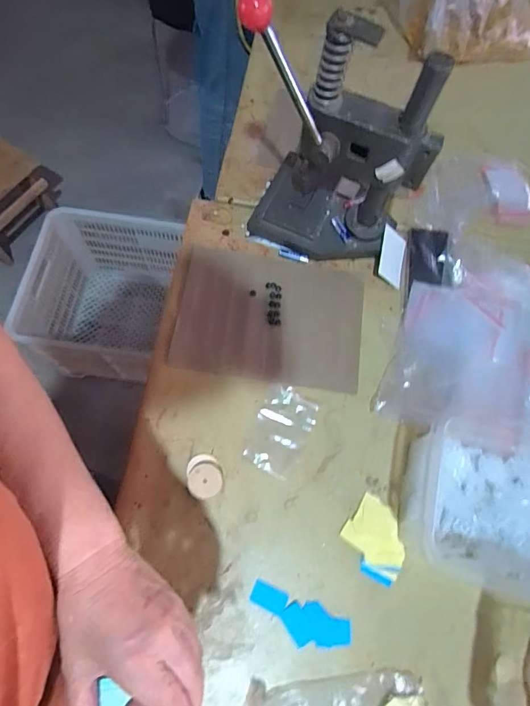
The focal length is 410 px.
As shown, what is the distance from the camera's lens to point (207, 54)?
1.111 meters

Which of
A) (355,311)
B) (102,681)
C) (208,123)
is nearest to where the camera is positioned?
(102,681)

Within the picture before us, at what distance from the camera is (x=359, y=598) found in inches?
19.83

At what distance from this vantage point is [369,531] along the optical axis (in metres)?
0.523

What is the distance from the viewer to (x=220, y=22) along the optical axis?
3.364 feet

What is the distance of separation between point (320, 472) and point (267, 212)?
0.416 metres

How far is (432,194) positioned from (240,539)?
0.642 metres

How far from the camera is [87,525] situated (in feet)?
0.983

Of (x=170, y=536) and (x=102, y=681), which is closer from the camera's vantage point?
(x=102, y=681)

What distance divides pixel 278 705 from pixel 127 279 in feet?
4.223

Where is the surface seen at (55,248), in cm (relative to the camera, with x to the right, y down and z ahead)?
(-64.9, -32.5, 125.8)

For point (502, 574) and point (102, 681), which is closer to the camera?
point (102, 681)

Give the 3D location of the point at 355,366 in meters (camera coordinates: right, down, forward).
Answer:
(0.139, 0.022, 0.627)

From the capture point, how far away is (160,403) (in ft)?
1.855

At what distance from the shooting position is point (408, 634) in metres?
0.498

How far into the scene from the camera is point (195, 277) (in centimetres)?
64.4

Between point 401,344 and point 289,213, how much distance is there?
27.9 centimetres

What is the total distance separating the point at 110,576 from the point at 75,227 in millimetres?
1200

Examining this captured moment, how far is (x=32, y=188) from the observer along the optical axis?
1.391m

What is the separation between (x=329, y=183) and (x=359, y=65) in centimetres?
45.0

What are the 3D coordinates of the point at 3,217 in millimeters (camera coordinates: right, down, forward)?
(-864, -448, 1343)

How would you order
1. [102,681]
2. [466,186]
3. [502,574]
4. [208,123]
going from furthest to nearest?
1. [208,123]
2. [466,186]
3. [502,574]
4. [102,681]

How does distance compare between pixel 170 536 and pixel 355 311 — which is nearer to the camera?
pixel 170 536
